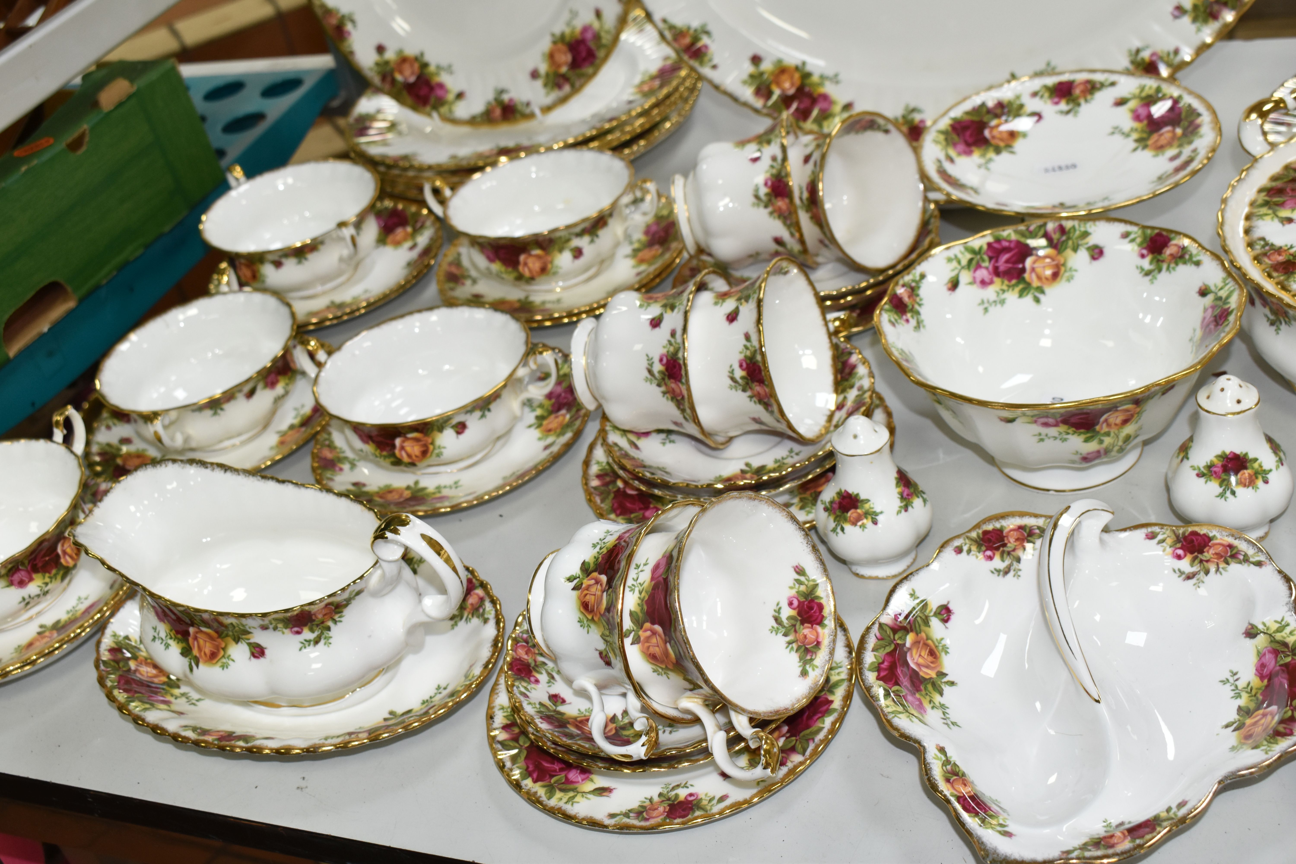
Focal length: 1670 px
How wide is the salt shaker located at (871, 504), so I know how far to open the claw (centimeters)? 5.8 centimeters
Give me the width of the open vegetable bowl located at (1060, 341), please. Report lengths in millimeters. 195 millimeters
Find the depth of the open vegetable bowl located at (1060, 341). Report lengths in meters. 0.955 meters
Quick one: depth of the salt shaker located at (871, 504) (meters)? 0.853 meters
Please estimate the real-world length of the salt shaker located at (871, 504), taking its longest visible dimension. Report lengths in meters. 0.084 meters
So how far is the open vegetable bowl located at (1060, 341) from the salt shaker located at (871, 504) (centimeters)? 18.2 centimeters
